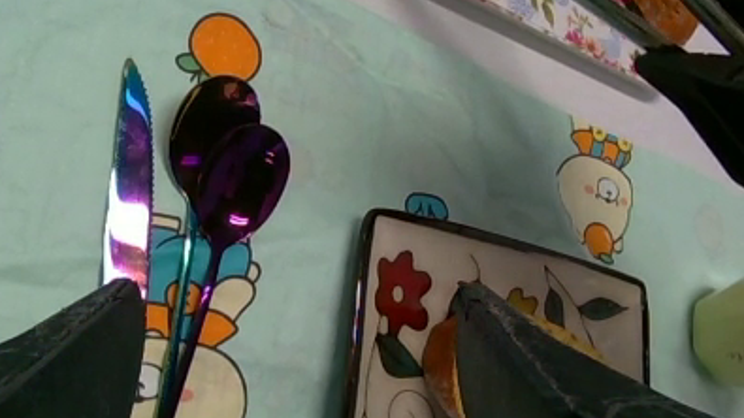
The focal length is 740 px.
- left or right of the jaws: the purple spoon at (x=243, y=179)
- I'd say left.
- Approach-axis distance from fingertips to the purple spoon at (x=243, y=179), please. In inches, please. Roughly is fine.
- Around 5 inches forward.
